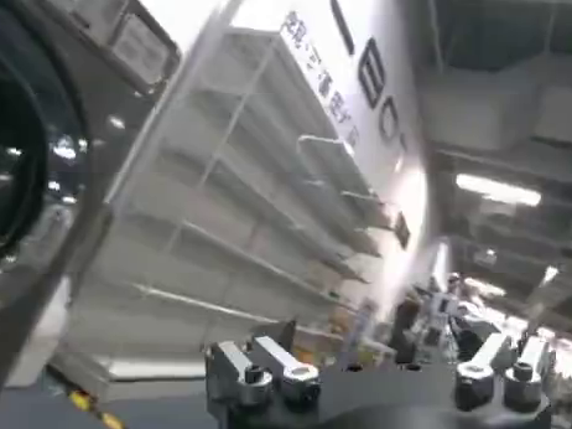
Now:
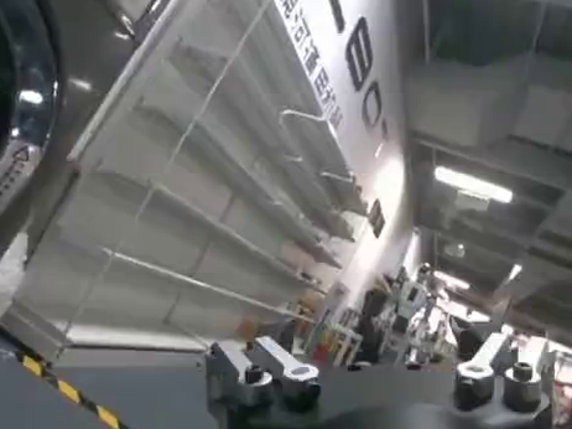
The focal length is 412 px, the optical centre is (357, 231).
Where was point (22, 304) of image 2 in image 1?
[69, 344]
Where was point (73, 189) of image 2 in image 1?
[109, 230]
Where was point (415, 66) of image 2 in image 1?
[429, 78]
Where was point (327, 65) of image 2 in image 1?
[340, 87]
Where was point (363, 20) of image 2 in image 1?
[372, 41]
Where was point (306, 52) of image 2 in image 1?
[319, 79]
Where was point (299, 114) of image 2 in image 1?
[315, 139]
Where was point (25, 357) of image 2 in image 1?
[73, 393]
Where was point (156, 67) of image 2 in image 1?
[177, 114]
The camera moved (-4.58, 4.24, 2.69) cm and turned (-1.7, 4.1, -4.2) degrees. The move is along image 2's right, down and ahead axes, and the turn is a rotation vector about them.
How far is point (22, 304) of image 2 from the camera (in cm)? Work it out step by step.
Same point in image 1: (69, 344)
Lens distortion: small
Corrected for the turn = (69, 344) rotated by (1.7, -4.1, 4.2) degrees = (17, 313)
Parallax in y = 313 - 304 = 9 px, too small to triangulate
Depth ≈ 161.6 cm
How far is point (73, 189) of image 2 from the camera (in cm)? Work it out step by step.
Same point in image 1: (109, 230)
Lens distortion: small
Corrected for the turn = (109, 230) rotated by (1.7, -4.1, 4.2) degrees = (68, 197)
Parallax in y = 197 - 189 = 8 px, too small to triangulate
Depth ≈ 160.3 cm
